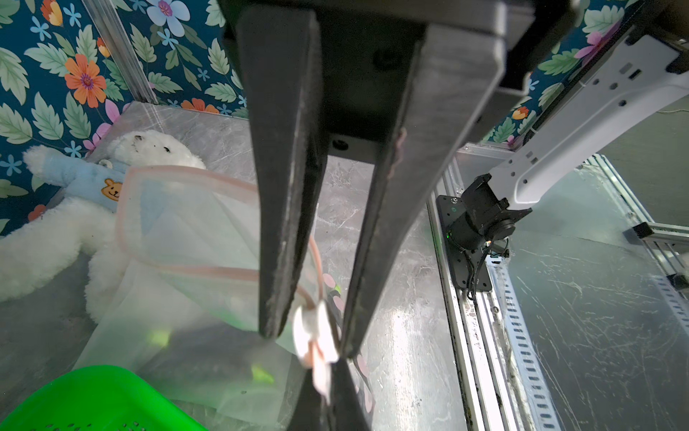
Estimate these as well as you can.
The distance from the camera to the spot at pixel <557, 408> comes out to 359 millimetres.
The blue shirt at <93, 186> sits 341 millimetres from the camera.
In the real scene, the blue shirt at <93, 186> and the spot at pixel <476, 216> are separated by 582 millimetres, point to point.
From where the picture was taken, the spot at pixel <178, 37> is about 524 millimetres away.
